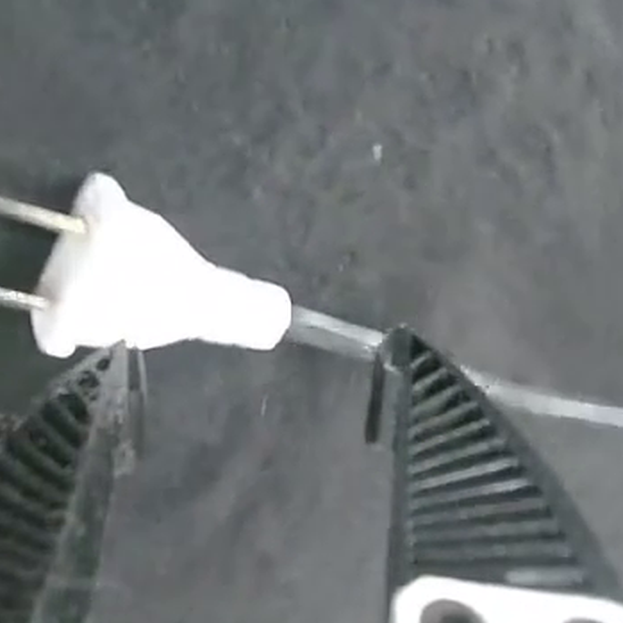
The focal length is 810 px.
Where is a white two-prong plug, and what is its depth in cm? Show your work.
Location: (124, 279)
Edge pixels: (76, 349), (160, 216)
Size in the image = √((160 − 76)² + (349 − 216)²) = 157 px
Real size ≈ 2.4 cm
Distance = focal length × real size / size in the image = 810 × 2.4 / 157 = 12.4 cm
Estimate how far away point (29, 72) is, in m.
0.104
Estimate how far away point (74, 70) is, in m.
0.106
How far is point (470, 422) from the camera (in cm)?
10.3
